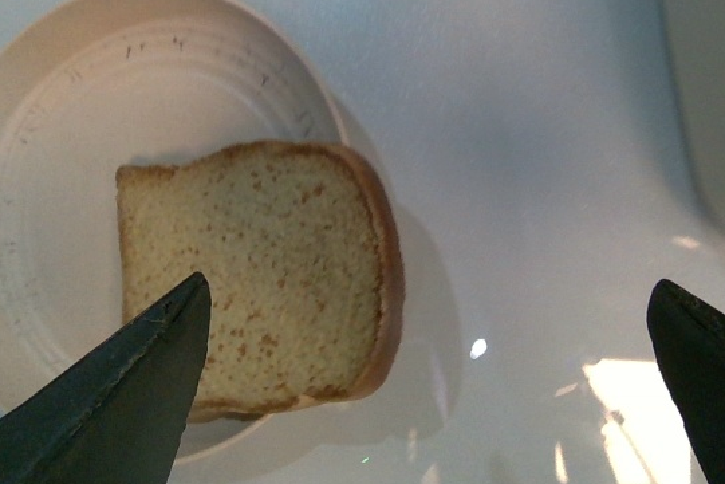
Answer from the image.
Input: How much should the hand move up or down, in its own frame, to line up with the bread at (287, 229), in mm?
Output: down by 54 mm
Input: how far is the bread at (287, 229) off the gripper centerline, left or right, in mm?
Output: left by 46 mm
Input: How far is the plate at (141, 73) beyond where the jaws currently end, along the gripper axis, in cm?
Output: 19.2 cm
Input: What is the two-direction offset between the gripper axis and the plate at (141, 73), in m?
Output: left by 0.136 m and down by 0.023 m
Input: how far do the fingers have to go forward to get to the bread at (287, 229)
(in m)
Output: 0.095 m
